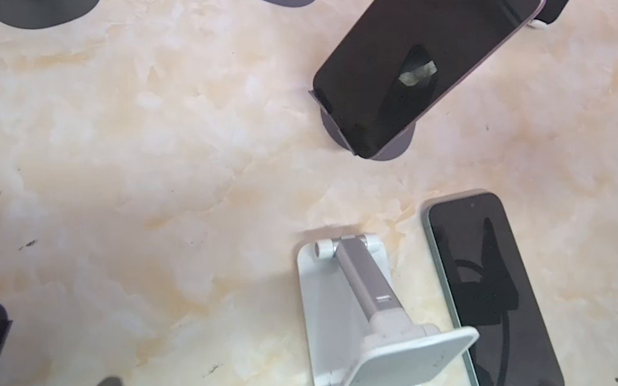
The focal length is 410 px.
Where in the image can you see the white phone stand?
(377,341)

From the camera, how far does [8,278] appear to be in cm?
25.1

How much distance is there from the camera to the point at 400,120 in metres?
0.264

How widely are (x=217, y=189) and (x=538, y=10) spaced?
0.220m

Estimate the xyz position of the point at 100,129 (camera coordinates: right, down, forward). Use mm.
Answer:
(-143, -42, 287)

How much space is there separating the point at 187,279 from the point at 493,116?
292 mm

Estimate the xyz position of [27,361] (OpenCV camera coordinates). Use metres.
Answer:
(-0.157, 0.087, 0.242)

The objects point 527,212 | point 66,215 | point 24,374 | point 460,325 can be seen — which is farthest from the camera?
point 527,212

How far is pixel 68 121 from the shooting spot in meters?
0.284

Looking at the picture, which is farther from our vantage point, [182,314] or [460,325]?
[460,325]

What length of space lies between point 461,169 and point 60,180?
0.985 feet

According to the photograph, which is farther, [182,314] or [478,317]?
[478,317]

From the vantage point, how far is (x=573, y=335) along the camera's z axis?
325mm

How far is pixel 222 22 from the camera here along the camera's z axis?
13.19 inches

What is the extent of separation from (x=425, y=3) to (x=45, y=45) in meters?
0.263

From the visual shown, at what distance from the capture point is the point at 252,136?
312 mm

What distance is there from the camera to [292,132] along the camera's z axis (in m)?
0.321

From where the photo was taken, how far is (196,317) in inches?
10.52
